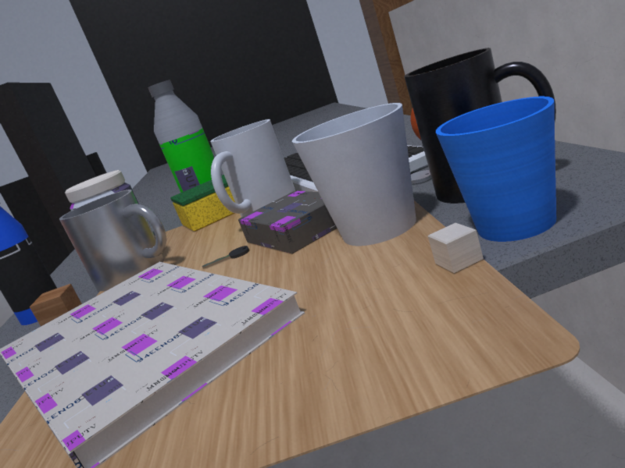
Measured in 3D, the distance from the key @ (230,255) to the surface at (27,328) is 0.206 m.
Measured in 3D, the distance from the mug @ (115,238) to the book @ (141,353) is 0.212 m.
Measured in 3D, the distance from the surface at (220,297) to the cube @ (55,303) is 0.189 m.
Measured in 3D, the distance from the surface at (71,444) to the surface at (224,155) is 0.331 m.
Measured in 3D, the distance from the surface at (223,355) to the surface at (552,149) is 0.226 m.
